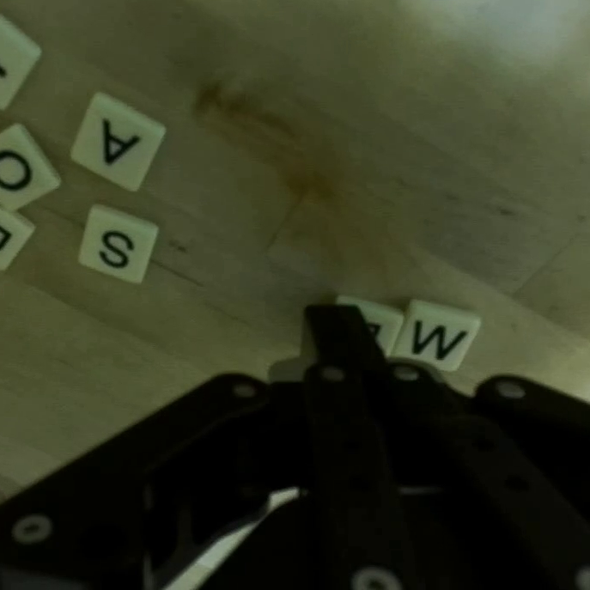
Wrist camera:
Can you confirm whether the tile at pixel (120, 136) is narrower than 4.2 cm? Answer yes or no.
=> Yes
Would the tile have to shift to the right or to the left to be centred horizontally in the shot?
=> right
